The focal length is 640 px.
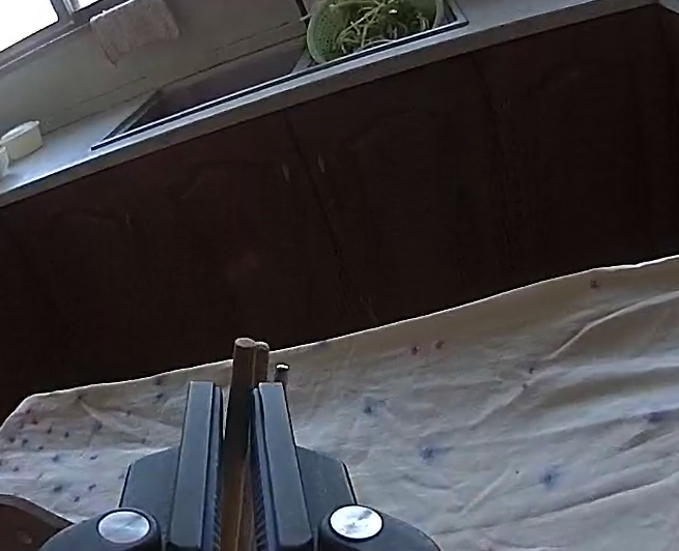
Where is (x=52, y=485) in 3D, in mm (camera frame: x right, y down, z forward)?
(-221, 171, 450)

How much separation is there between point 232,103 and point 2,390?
30.28 inches

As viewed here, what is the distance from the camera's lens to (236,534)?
115mm

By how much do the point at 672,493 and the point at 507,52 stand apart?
88.2 centimetres

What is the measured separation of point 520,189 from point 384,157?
266mm

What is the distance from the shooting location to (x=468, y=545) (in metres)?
0.315

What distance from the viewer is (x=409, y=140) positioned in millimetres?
1127

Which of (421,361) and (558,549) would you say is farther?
(421,361)

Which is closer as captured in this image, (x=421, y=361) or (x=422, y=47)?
(x=421, y=361)

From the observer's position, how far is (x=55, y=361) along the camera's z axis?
1.400 metres

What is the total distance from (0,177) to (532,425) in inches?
55.77

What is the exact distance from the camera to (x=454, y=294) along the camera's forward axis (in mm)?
1299

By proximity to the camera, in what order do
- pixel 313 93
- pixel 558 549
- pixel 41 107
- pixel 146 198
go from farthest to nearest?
pixel 41 107, pixel 146 198, pixel 313 93, pixel 558 549

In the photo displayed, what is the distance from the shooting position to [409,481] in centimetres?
36.6

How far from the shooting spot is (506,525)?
1.045 ft

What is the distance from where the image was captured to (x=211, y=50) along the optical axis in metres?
1.581

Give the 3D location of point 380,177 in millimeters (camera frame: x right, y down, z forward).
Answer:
(78, -179, 1170)
